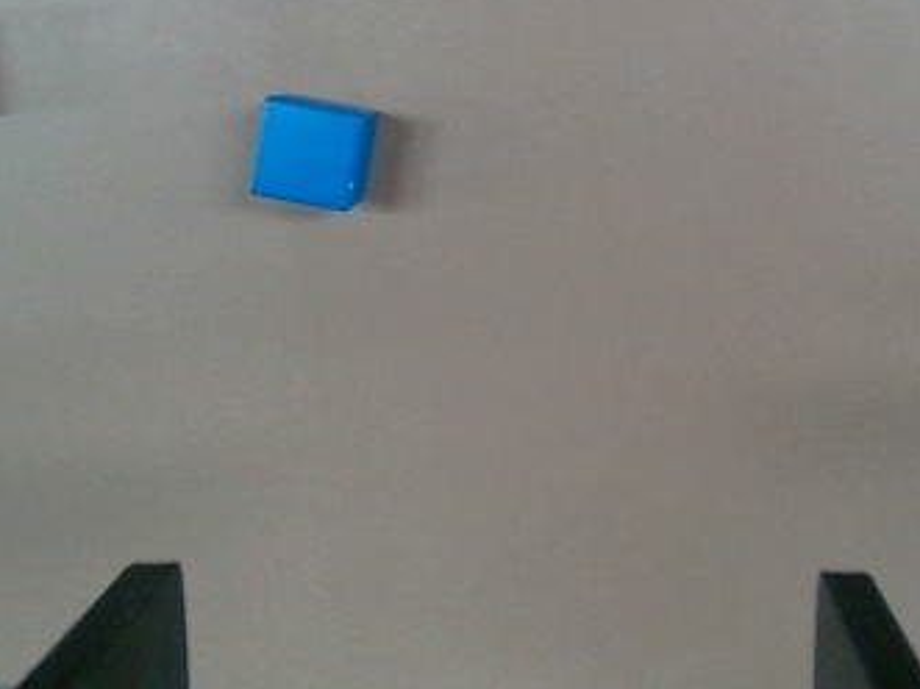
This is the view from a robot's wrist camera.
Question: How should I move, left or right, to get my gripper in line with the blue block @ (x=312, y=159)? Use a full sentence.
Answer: To bring the tool in line with the blue block @ (x=312, y=159), nudge it left.

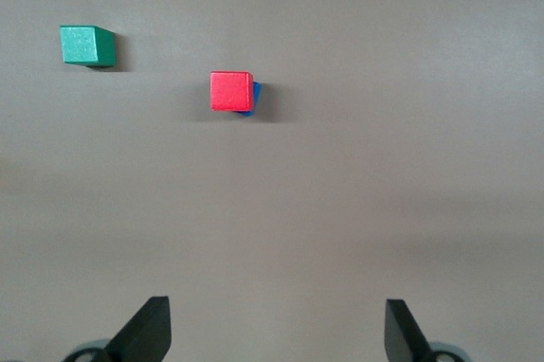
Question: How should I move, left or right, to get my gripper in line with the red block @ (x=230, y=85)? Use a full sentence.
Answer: To bring the tool in line with the red block @ (x=230, y=85), nudge it left.

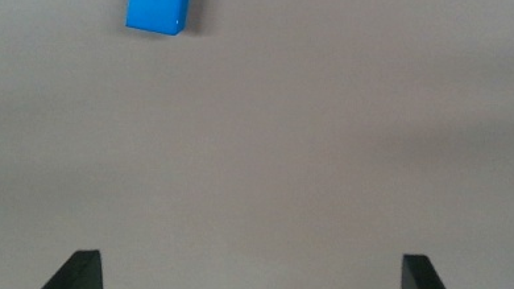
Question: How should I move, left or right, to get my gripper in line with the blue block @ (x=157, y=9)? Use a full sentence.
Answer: To bring the tool in line with the blue block @ (x=157, y=9), nudge it left.

